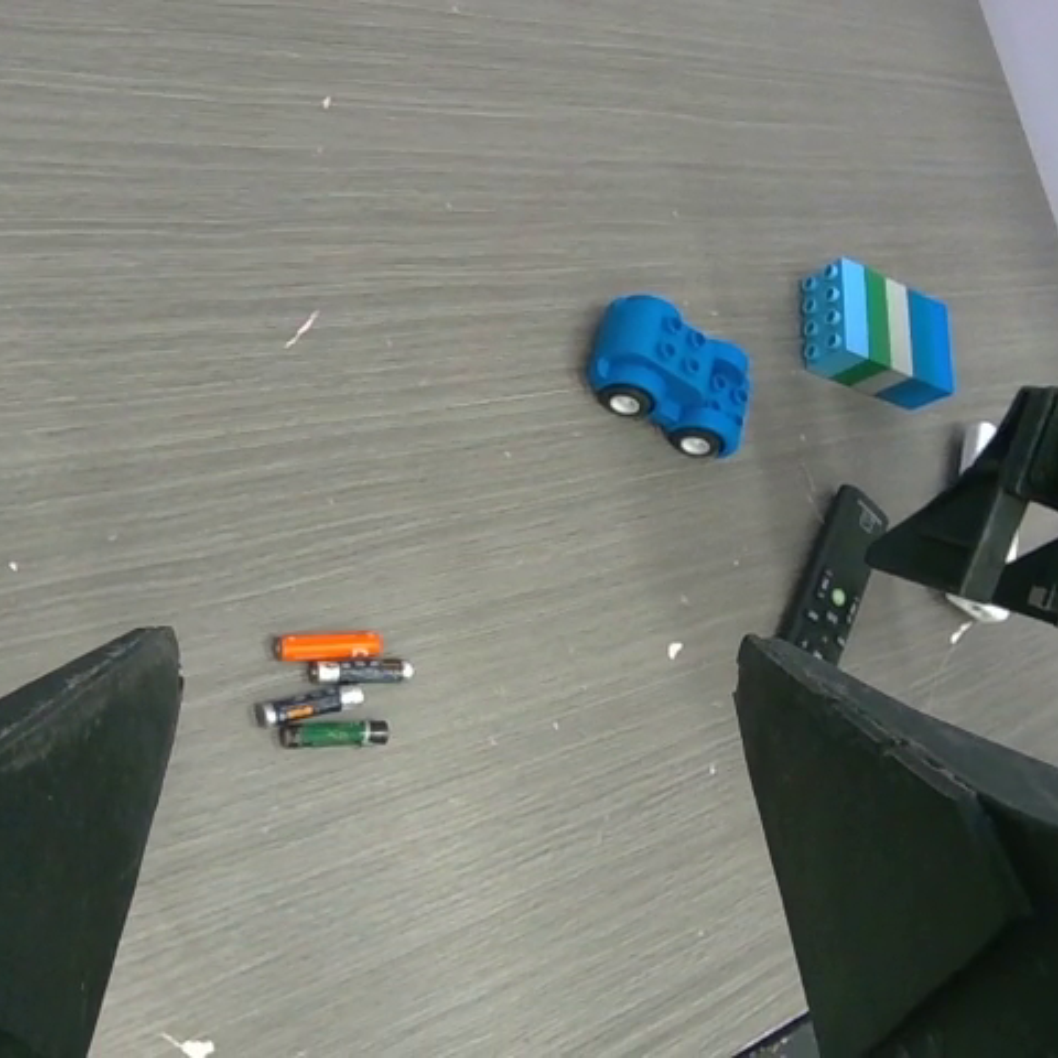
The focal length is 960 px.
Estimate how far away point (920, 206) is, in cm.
69.3
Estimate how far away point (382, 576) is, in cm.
42.0
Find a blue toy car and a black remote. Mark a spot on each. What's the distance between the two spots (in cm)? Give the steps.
Blue toy car: at (668, 375), depth ≈ 48.2 cm
Black remote: at (818, 618), depth ≈ 52.4 cm
Gap across the image ≈ 15.6 cm
Depth gap = 52.4 - 48.2 = 4.2 cm
Distance = √(gap across the image² + depth gap²) = √(15.6² + 4.2²) = 16.2 cm
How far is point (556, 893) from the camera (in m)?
0.425
